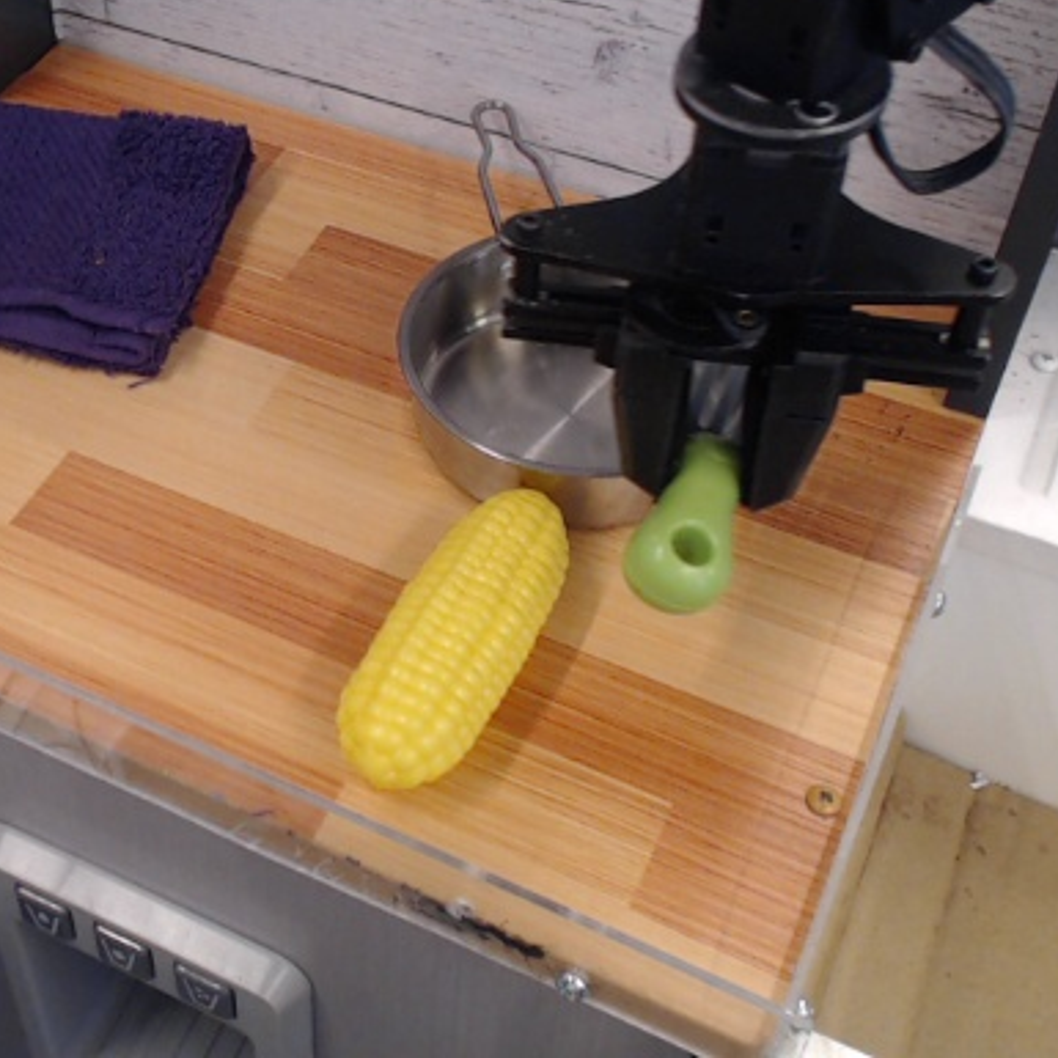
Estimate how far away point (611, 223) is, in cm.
35.8
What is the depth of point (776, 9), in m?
0.298
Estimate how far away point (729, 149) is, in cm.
32.0
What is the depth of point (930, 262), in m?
0.344
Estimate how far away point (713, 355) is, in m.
0.366
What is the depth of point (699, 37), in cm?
31.4
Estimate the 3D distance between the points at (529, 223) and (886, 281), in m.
0.074
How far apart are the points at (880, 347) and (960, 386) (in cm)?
2.0
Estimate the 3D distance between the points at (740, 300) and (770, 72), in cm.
5.4
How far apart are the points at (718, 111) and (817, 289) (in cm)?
5.2
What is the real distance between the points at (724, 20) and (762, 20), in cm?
0.9
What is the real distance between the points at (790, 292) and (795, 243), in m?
0.012
